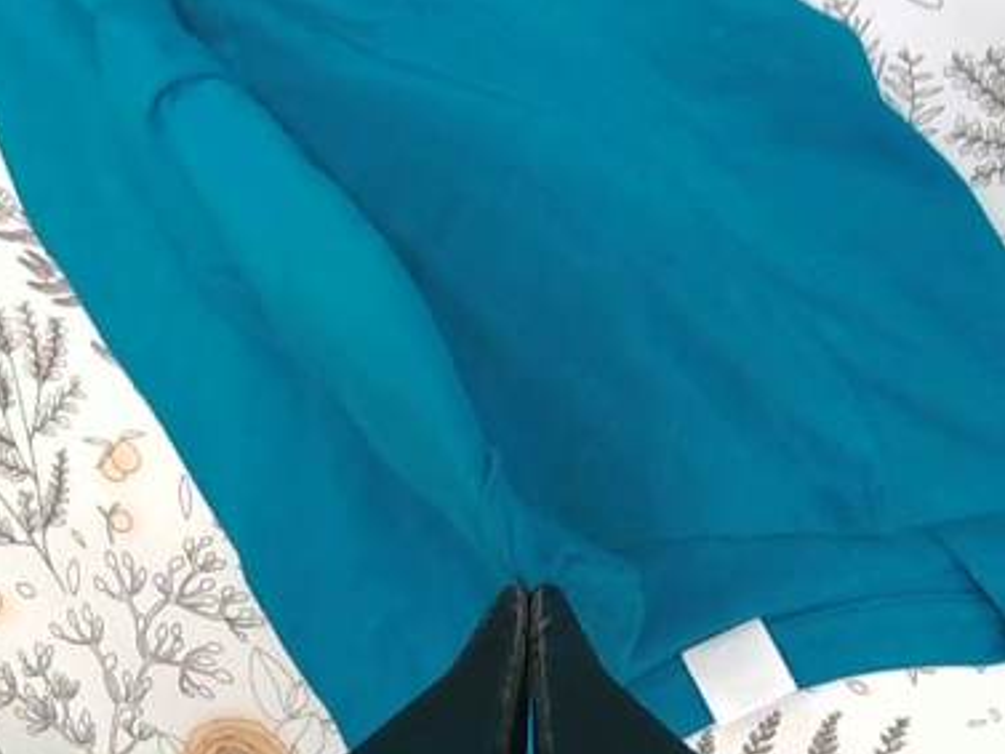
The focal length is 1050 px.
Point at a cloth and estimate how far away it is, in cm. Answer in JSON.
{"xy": [398, 129], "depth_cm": 28.1}
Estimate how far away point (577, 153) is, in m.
0.28
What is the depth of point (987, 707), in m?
0.31
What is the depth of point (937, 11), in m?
0.27
